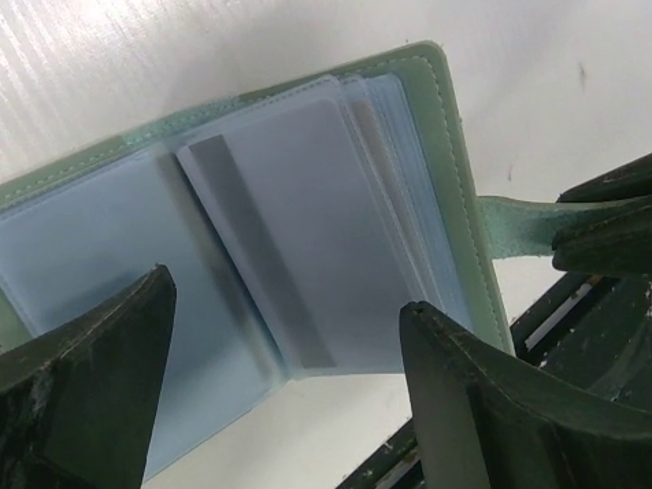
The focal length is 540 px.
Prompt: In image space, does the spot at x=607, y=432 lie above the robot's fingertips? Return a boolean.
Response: false

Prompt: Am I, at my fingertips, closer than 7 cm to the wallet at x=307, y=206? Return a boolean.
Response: true

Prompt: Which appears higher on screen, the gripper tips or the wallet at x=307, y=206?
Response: the wallet at x=307, y=206

